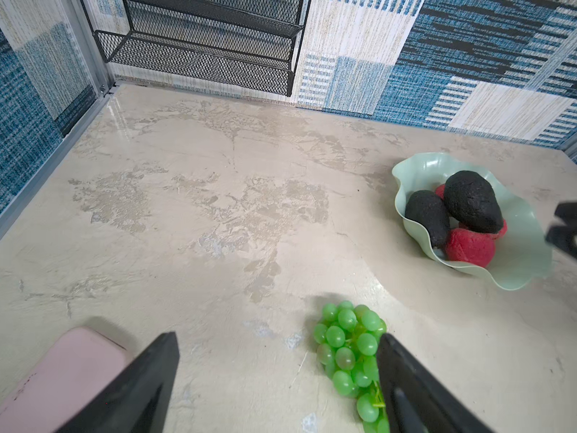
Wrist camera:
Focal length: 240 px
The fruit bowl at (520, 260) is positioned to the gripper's right.
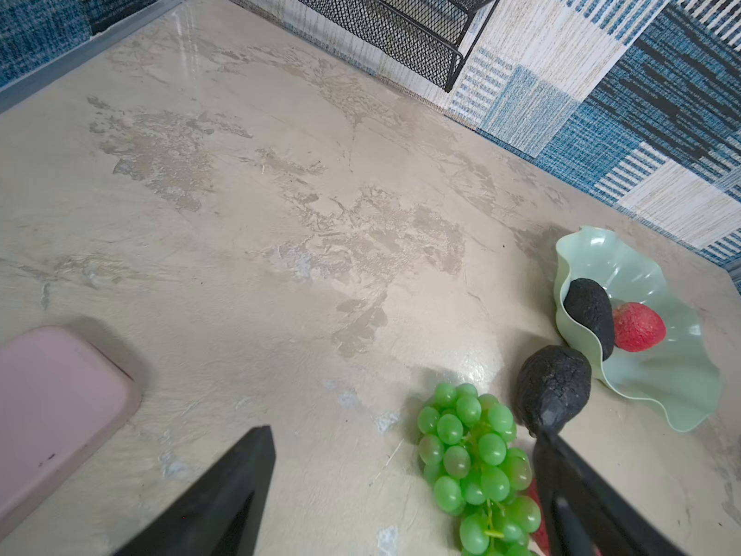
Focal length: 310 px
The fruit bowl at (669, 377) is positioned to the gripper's right.
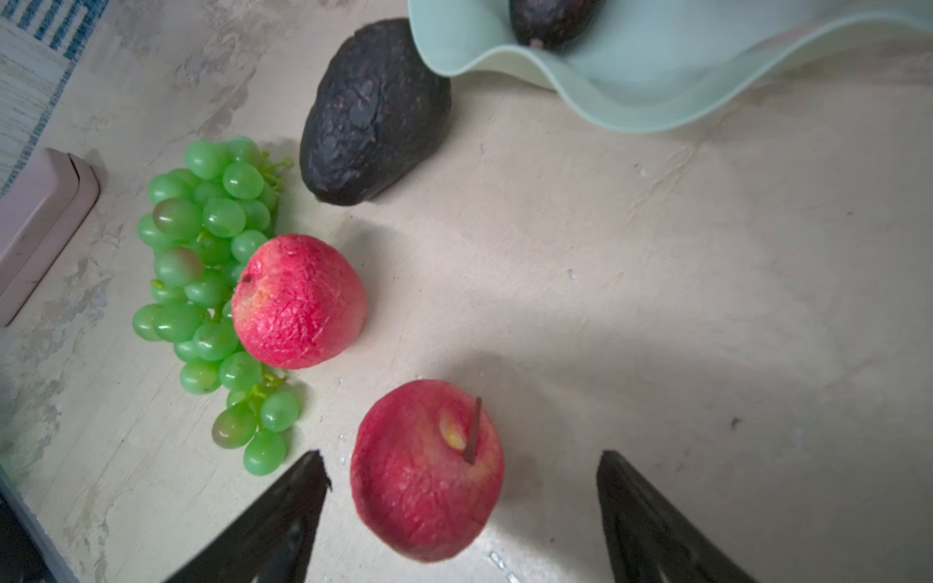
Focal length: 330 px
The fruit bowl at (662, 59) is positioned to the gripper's right.
